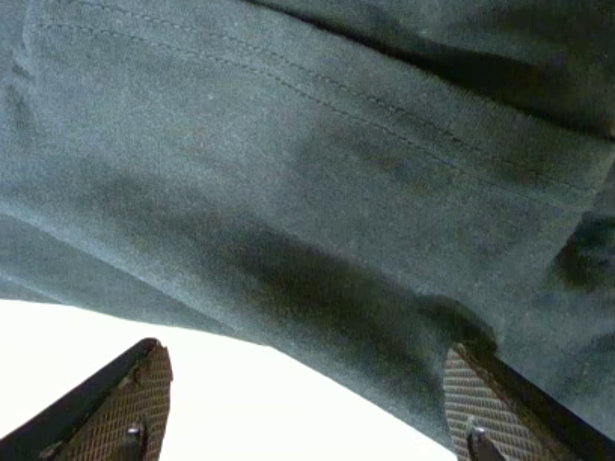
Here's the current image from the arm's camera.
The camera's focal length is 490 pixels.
For this frame, decide whether the end effector is aligned with the dark cloth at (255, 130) to within 5 centimeters.
1: Yes
2: No
Answer: 1: Yes
Moving forward 12 centimeters along where it's aimed, does the hand stay short of the dark cloth?
1: No
2: Yes
Answer: 1: No
